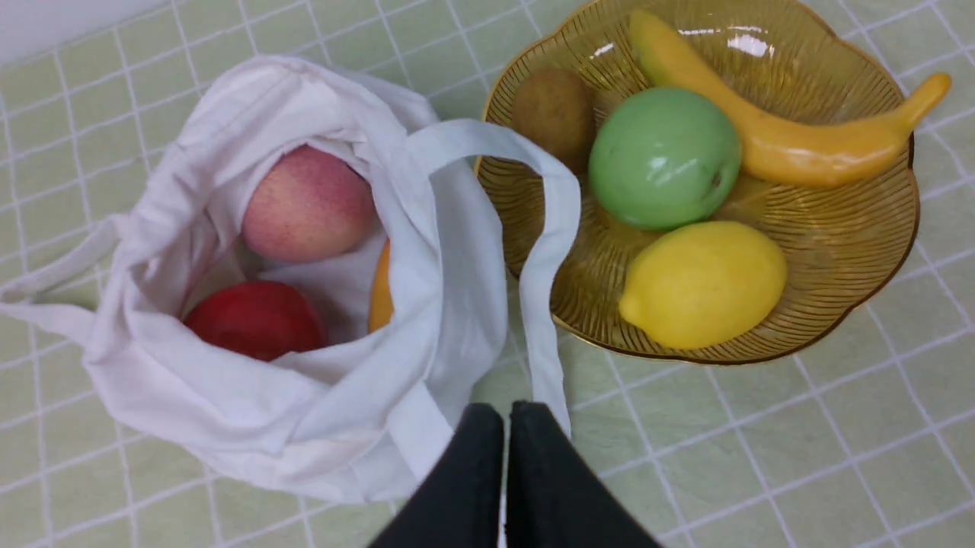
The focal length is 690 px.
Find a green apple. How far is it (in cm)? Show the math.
Pixel: (662, 155)
Edge pixels: (611, 214), (718, 107)
Span in the image = sqrt((718 - 611)^2 + (214 - 107)^2) = 151 px
Real span: about 7.8 cm
Distance from the camera = focal length * real span / span in the image = 690 * 7.8 / 151 = 35.6 cm
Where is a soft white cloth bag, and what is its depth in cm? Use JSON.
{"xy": [304, 410], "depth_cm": 28.3}
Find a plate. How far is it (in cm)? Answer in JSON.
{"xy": [845, 259], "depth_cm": 39.0}
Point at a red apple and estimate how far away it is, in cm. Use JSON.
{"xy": [256, 318], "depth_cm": 34.6}
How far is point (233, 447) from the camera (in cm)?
28.5
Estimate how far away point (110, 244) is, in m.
0.46
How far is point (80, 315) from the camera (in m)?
0.43
